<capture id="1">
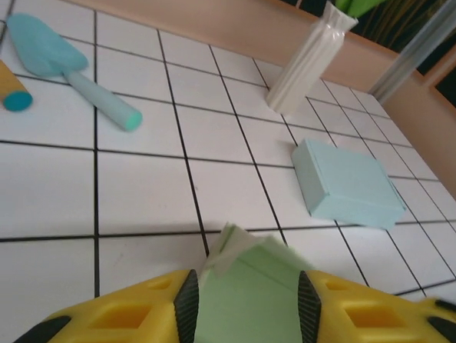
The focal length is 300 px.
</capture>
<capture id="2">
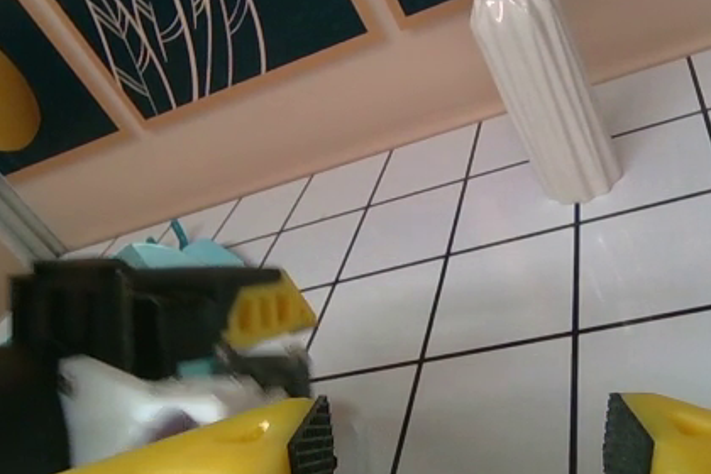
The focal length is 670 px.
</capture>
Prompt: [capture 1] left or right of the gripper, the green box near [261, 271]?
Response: right

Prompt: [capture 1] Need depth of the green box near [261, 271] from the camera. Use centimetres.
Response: 29.9 cm

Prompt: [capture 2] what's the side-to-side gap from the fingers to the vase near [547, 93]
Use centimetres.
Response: 5.7 cm right

